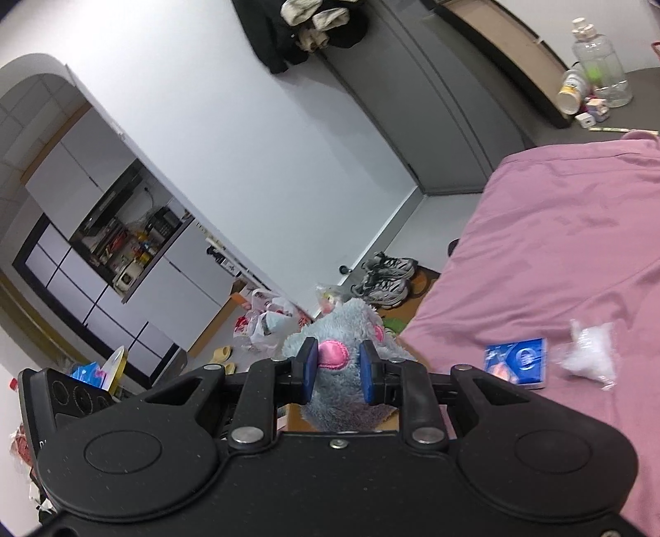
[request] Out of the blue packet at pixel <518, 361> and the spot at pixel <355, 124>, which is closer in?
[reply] blue packet at pixel <518, 361>
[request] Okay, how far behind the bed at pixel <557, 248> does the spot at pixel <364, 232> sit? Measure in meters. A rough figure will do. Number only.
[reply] 1.18
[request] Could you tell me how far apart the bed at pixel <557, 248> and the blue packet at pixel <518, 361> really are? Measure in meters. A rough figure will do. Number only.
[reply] 0.17
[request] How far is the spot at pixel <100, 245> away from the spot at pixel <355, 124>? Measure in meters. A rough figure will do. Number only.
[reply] 2.36
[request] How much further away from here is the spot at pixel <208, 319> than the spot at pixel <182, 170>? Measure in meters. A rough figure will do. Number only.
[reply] 1.30
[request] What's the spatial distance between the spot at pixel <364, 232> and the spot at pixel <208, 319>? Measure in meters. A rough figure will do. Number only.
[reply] 1.57
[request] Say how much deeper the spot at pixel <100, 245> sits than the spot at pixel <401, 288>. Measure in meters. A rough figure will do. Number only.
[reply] 0.95
